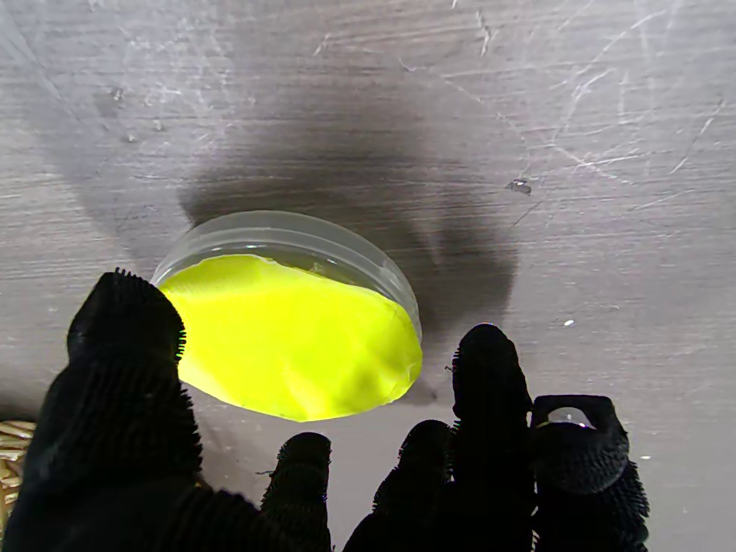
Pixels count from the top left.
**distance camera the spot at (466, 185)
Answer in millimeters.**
107 mm.

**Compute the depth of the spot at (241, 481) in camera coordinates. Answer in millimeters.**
233 mm.

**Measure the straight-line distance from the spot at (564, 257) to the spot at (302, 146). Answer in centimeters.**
8.0 cm.

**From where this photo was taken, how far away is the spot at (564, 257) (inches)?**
4.8 in.

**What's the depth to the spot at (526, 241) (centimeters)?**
11.8 cm.

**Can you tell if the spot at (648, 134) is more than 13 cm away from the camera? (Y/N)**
N.

